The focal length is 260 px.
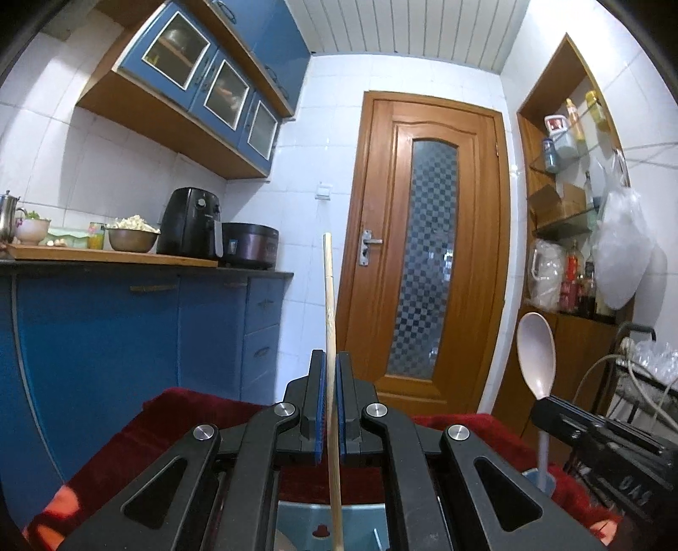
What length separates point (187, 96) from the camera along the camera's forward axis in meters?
0.63

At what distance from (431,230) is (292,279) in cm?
76.7

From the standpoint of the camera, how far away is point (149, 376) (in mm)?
519

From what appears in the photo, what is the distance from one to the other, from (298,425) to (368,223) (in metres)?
1.29

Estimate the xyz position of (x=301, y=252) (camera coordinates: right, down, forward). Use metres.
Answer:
(-0.171, -0.196, 1.372)

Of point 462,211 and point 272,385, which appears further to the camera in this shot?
point 272,385

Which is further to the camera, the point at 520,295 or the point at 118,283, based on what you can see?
the point at 520,295

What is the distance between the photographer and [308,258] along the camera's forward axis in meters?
1.36

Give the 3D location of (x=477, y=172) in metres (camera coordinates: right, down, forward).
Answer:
(0.780, -0.635, 1.153)

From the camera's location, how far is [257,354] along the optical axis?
3.798 ft

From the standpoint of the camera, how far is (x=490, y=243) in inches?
45.61

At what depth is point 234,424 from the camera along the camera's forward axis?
11.98 inches

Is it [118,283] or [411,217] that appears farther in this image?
[411,217]

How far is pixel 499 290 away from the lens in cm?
115.4

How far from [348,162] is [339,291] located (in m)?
0.70

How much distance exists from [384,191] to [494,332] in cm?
93.2

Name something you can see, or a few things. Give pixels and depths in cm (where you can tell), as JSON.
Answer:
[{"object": "wooden door", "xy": [428, 254], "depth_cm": 124.5}, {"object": "blue counter", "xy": [127, 305], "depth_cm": 44.7}, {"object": "light blue utensil basket", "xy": [305, 521]}, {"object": "spoon", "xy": [536, 356]}, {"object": "wooden chopstick", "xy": [329, 305]}, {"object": "air fryer", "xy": [191, 223], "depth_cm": 84.7}]

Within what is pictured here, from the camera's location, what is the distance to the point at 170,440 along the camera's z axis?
8.98 inches
